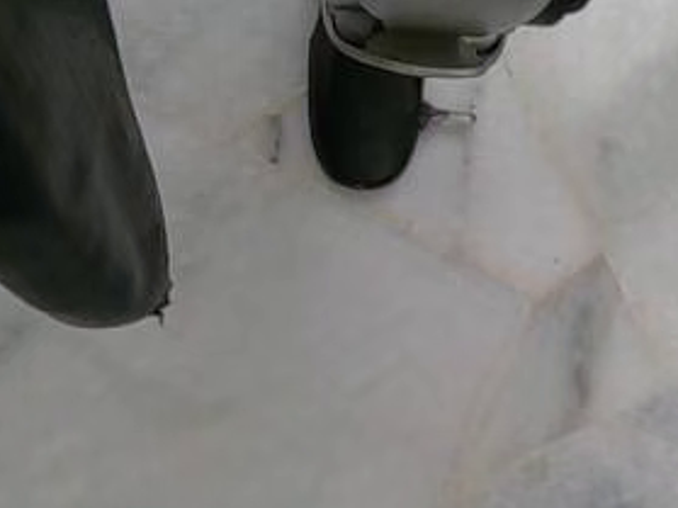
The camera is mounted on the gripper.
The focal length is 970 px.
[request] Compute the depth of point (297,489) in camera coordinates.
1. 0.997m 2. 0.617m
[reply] 2
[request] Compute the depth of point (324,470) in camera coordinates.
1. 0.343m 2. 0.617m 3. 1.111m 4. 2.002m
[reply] 2
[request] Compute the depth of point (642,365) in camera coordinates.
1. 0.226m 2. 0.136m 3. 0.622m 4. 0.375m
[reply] 3
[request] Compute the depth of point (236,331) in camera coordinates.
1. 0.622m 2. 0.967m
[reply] 1
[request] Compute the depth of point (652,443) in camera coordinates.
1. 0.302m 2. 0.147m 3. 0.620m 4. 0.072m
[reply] 3
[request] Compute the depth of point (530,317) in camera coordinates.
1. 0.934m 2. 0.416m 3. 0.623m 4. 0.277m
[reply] 3
